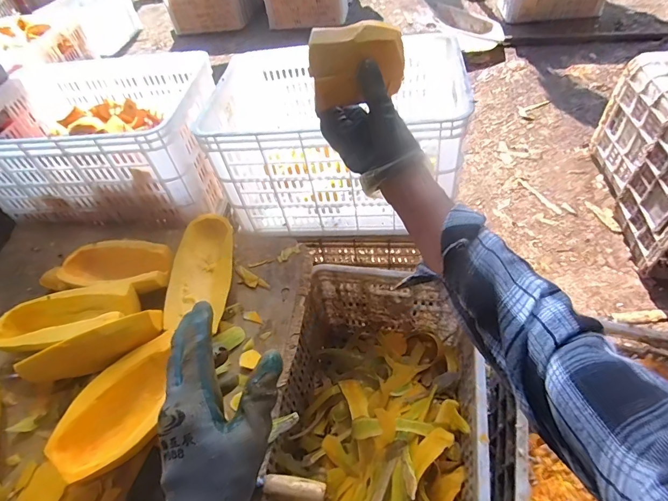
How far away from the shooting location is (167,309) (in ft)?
2.122

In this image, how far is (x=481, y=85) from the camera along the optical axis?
1819 millimetres

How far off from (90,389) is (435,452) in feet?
1.755

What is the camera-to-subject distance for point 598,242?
113.6 centimetres

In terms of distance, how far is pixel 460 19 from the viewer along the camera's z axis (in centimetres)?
222.4

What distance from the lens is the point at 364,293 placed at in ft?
2.761

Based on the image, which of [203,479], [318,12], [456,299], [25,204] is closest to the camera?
[203,479]

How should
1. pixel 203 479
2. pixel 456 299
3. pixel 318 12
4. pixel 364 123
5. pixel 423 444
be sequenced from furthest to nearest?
pixel 318 12
pixel 423 444
pixel 364 123
pixel 456 299
pixel 203 479

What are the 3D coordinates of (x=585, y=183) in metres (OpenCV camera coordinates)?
(0.883, -0.237, 1.323)

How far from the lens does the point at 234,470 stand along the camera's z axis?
0.256 meters

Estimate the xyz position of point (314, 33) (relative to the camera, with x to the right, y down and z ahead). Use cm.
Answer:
(-2.1, -24.0, 41.6)

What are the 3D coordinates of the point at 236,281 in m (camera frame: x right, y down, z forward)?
(-0.189, 0.061, 0.730)

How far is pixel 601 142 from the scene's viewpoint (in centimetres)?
134.3

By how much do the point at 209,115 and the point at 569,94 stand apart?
1.744 metres

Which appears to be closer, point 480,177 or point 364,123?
point 364,123

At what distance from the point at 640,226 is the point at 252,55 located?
44.60 inches

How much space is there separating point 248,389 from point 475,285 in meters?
0.215

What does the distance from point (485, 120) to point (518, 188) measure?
1.435ft

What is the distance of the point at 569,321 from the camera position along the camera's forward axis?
0.931 feet

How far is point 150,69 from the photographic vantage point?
963 mm

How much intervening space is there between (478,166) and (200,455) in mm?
1404

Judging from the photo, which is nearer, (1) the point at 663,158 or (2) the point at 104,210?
(2) the point at 104,210

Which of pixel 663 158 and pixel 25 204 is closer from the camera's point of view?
pixel 25 204
